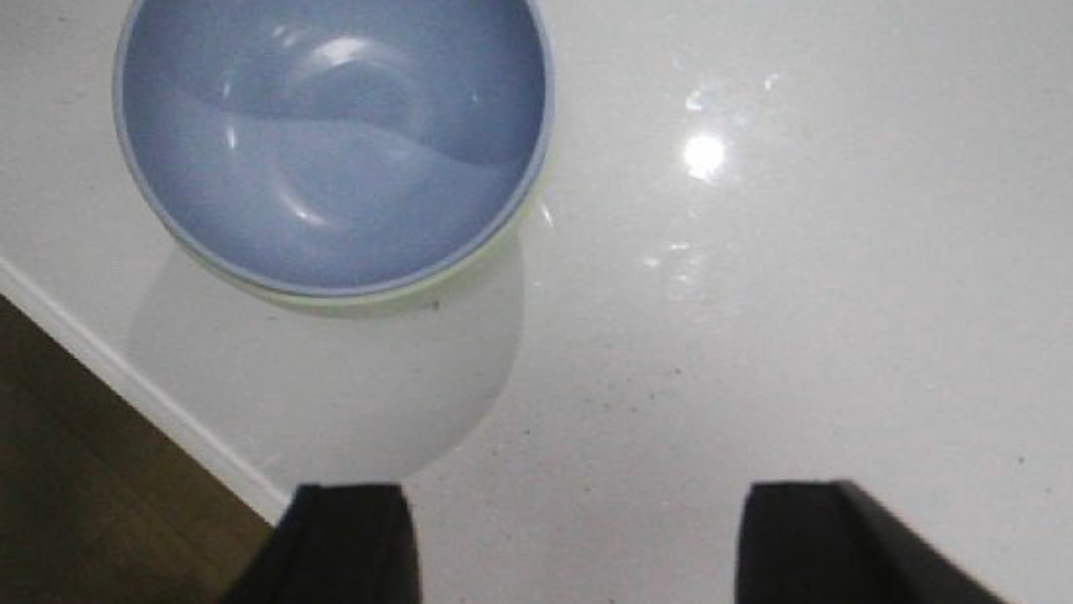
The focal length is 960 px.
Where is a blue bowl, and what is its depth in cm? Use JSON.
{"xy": [333, 71], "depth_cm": 35.9}
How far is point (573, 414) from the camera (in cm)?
33.7
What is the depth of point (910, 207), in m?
0.37
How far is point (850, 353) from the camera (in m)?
0.35
